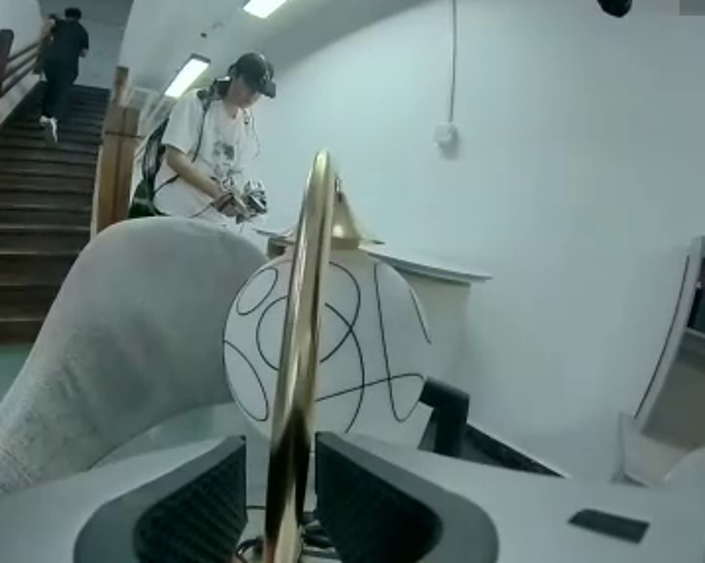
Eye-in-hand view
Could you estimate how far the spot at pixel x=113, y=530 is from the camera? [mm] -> 36 millimetres
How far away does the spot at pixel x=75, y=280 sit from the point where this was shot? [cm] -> 21.3 centimetres
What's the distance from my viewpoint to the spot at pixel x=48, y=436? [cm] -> 14.8 centimetres
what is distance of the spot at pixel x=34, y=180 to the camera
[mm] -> 1540 millimetres
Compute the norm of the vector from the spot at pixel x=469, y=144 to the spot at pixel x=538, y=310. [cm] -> 75.4 centimetres
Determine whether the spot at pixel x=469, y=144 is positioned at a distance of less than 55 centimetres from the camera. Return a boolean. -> False
